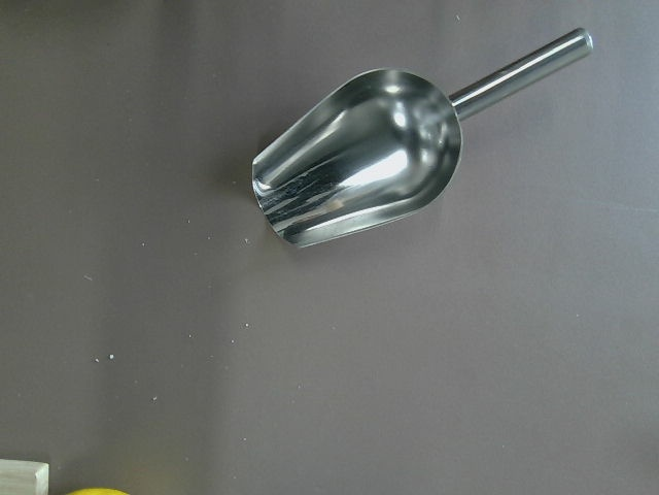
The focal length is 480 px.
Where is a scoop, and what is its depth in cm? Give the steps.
Position in the image: (361, 156)
Endpoints: (379, 69), (457, 164)
Size in pixels = √((457 − 379)² + (164 − 69)²) = 123 px
Actual size ≈ 8.0 cm
Depth = focal length × actual size / size in pixels = 480 × 8.0 / 123 = 31.2 cm
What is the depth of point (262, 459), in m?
0.36
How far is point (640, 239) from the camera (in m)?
0.36
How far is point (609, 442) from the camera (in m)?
0.37
